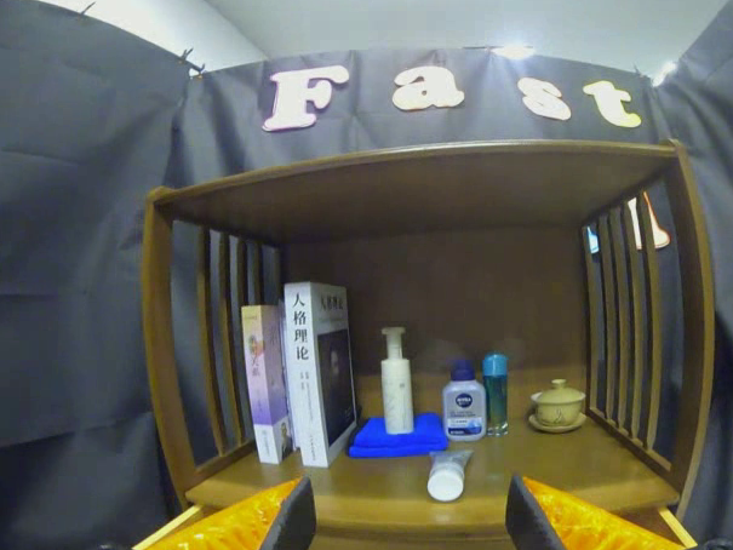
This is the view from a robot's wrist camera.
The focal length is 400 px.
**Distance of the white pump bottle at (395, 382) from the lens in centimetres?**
56.9 centimeters

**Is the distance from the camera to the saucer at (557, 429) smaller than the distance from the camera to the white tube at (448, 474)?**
Nope

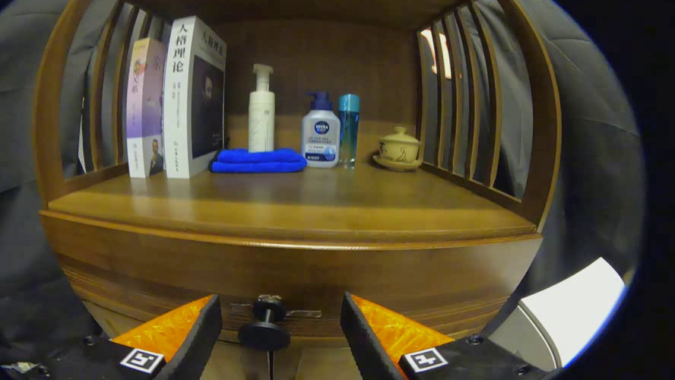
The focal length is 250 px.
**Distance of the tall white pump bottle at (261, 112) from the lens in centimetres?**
37.3 centimeters

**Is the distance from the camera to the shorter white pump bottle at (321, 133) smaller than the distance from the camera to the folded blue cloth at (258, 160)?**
Nope

